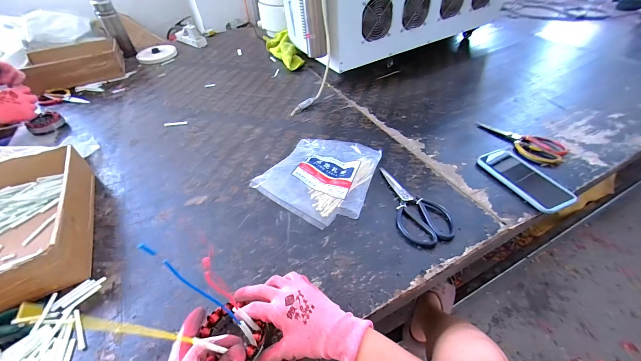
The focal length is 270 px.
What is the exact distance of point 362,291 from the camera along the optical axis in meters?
0.413

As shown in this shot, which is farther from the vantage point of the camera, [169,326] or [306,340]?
[169,326]

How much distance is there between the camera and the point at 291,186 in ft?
1.725

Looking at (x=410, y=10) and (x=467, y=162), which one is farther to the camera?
(x=410, y=10)

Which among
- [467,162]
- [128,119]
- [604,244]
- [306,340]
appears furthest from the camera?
[604,244]

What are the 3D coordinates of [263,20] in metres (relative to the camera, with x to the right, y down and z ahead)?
(-0.259, -0.729, 1.248)

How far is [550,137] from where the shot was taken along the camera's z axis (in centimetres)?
65.8

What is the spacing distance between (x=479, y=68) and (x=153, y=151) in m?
1.082

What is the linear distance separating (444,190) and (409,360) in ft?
1.129

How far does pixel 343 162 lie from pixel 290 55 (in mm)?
600

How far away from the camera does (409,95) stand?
82.2 cm

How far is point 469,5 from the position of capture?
39.00 inches

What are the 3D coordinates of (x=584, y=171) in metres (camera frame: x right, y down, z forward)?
(0.544, -0.018, 0.563)

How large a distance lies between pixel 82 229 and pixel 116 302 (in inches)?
6.08

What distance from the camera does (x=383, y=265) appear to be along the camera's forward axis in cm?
43.9

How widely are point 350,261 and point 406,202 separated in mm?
170

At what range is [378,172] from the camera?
0.592 meters

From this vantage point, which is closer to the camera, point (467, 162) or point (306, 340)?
point (306, 340)

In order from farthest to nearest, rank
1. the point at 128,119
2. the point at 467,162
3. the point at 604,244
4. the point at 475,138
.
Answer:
the point at 604,244
the point at 128,119
the point at 475,138
the point at 467,162

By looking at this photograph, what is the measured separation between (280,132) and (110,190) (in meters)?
0.407

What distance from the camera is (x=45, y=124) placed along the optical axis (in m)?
0.779

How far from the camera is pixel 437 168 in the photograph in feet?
1.958

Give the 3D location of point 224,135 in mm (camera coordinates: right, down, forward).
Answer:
(-260, -121, 736)
